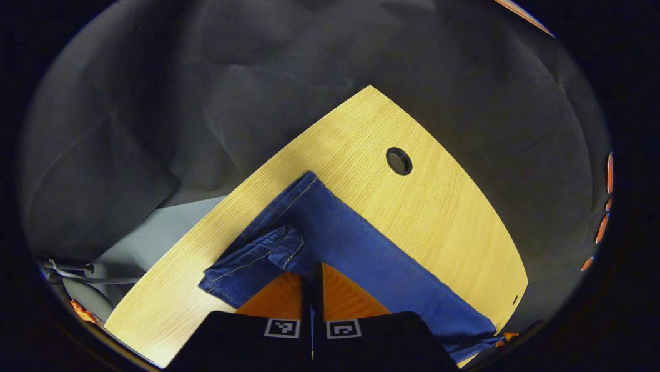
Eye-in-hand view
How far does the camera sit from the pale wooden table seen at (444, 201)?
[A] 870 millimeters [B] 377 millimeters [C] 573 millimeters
B
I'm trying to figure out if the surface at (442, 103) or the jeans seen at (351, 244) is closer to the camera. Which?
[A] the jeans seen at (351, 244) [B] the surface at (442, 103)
A
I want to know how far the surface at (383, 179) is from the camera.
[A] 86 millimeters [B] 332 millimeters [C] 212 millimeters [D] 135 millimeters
B
